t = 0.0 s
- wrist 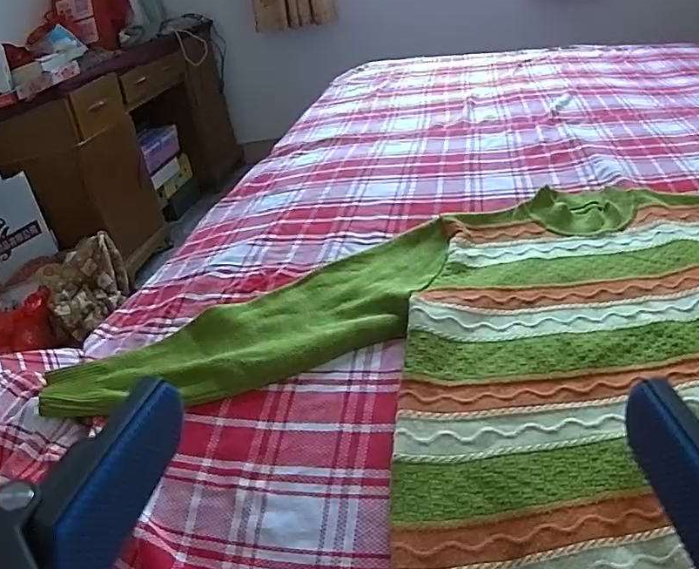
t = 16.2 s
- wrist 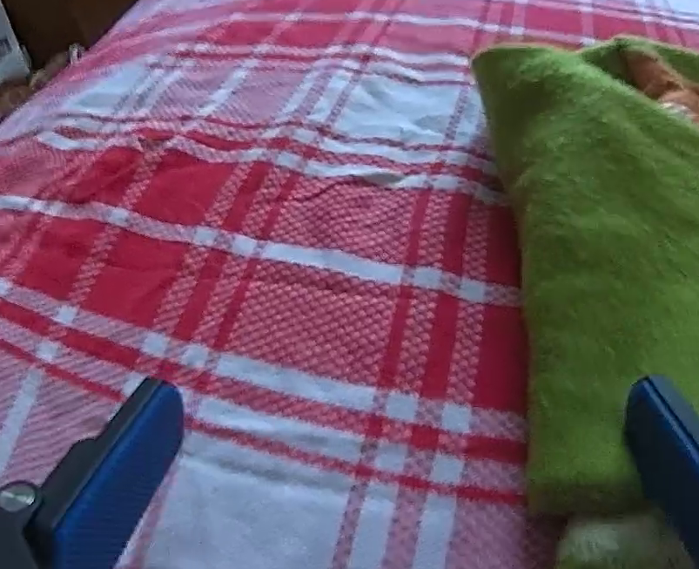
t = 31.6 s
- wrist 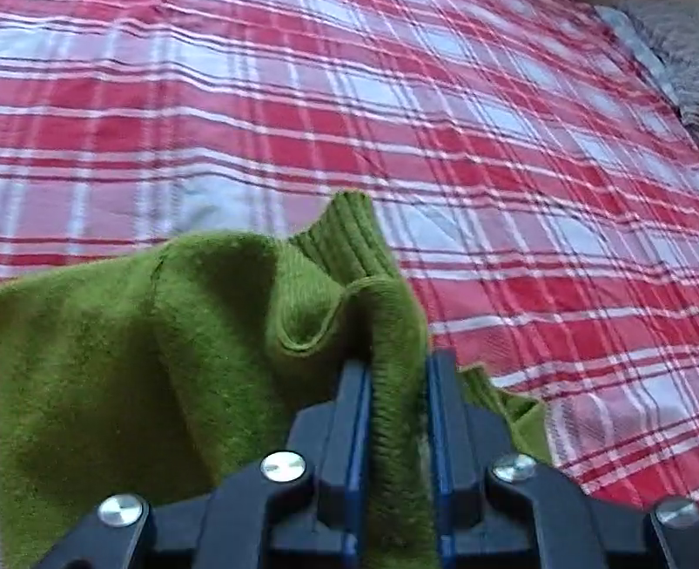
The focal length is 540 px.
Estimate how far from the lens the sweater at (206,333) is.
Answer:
13.6cm.
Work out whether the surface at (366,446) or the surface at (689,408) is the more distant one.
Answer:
The surface at (689,408) is deeper.
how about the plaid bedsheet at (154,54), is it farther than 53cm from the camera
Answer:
No
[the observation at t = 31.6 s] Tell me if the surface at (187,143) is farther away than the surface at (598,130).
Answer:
No
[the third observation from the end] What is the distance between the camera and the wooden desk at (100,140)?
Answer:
About 166.2cm from the camera.
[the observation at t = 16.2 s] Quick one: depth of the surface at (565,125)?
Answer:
About 14.7cm from the camera.
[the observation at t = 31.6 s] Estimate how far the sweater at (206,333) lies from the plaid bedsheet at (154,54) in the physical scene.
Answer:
32.3cm
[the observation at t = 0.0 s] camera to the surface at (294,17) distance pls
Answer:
Its depth is about 218.4cm.
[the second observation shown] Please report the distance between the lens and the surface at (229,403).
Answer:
The surface at (229,403) sits about 13.7cm away.
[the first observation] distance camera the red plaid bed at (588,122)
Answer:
Its depth is about 84.8cm.
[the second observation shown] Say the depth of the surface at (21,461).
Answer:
13.1cm, roughly.
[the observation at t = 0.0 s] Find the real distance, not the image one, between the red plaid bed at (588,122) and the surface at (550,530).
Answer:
~76.8cm
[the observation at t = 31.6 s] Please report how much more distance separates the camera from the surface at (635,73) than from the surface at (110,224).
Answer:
Around 73.1cm deeper.
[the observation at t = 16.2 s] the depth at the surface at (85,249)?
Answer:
17.7cm, roughly.
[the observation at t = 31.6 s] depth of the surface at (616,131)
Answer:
69.4cm.
